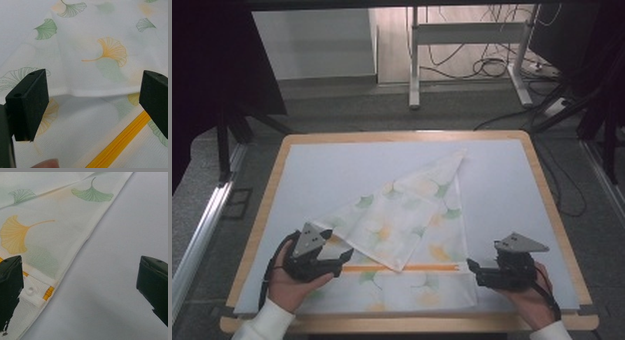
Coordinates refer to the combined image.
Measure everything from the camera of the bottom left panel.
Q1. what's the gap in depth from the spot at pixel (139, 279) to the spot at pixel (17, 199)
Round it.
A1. ~10 cm

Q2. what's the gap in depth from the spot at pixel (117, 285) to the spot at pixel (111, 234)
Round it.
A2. ~3 cm

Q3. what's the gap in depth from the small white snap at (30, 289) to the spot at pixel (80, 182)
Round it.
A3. ~10 cm

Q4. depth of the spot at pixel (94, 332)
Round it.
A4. ~12 cm

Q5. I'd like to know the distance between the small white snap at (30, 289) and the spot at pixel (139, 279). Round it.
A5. ~9 cm

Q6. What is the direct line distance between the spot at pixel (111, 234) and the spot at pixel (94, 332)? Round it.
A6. ~10 cm

